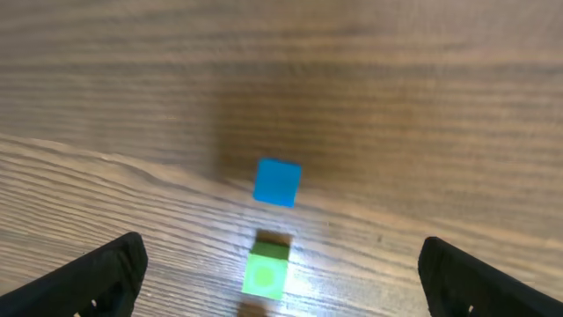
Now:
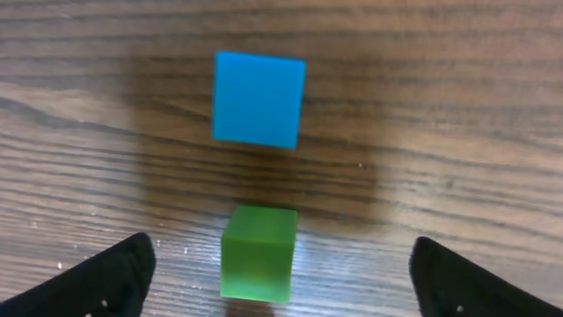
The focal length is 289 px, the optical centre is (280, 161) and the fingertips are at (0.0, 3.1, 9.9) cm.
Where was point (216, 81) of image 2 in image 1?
[258, 172]
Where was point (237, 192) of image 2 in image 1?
[256, 233]
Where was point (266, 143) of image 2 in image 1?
[278, 205]
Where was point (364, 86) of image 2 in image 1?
[331, 181]
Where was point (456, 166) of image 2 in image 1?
[382, 229]
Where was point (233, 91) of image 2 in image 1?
[266, 178]
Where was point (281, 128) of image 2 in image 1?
[286, 197]
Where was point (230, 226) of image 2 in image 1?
[251, 254]
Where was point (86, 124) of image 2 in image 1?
[176, 185]
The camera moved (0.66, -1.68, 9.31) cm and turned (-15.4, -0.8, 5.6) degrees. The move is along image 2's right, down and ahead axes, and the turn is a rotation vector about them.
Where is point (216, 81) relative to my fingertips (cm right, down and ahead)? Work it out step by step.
Match in image 1: (258, 172)
Lens distortion: small
Without the rotation = (258, 172) rotated by (15.4, 0.8, -5.6) degrees = (259, 95)
Disparity in x = 259 - 216 = 43 px
Pixels from centre = 259 - 280 = -21 px
Depth = (focal length × move right - pixels from centre × move ahead) / disparity = (289 × 0.66 - (-21) × 9.31) / 43 = (190.74 - (-195.51)) / 43 = 386.25 / 43 = 9.0 cm
Right of the camera = (x - centre x) × depth / focal length = (216 - 280) × 9.0 / 289 = -2.0 cm
Down from the camera = (y - centre y) × depth / focal length = (81 - 161) × 9.0 / 289 = -2.5 cm
From the fingertips = (right, down, depth) - fingertips = (-2.0, -2.5, 9.0) - (0.0, 3.1, 9.9) = (-2.0, -5.6, -0.9) cm
Between the fingers? no
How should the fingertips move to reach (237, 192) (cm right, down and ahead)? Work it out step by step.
Match in image 1: (256, 233)
Lens distortion: small
Without the rotation = (256, 233) rotated by (15.4, 0.8, -5.6) degrees = (264, 156)
Disparity in y = 156 - 192 = -36 px
Pixels from centre = 156 - 161 = -5 px
Depth = (focal length × move down - pixels from centre × move ahead) / disparity = (289 × (-1.68) - (-5) × 9.31) / (-36) = (-485.52 - (-46.55)) / (-36) = -438.97 / (-36) = 12.2 cm
Right of the camera = (x - centre x) × depth / focal length = (237 - 280) × 12.2 / 289 = -1.8 cm
Down from the camera = (y - centre y) × depth / focal length = (192 - 161) × 12.2 / 289 = 1.3 cm
From the fingertips = (right, down, depth) - fingertips = (-1.8, 1.3, 12.2) - (0.0, 3.1, 9.9) = (-1.8, -1.8, 2.3) cm
Between the fingers? no
